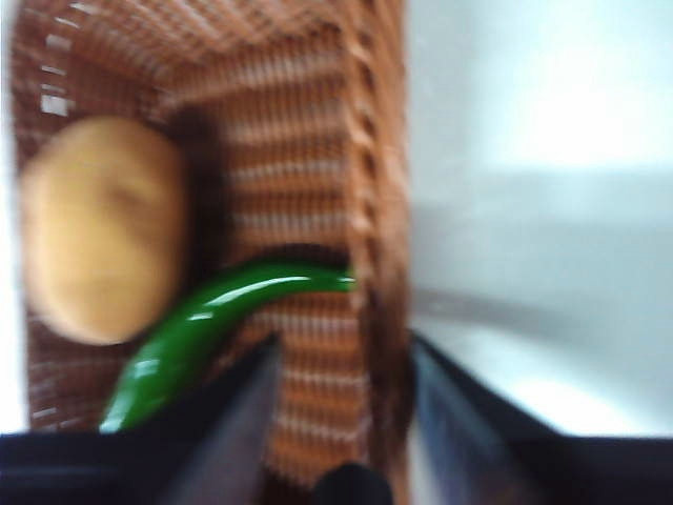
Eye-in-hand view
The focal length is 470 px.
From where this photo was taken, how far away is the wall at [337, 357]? Somewhere near 0.188 metres.
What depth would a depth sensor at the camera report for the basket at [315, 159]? It's roughly 0.192 metres from the lens.
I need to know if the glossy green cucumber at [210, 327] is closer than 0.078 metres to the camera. no
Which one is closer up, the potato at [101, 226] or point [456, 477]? Point [456, 477] is in front.
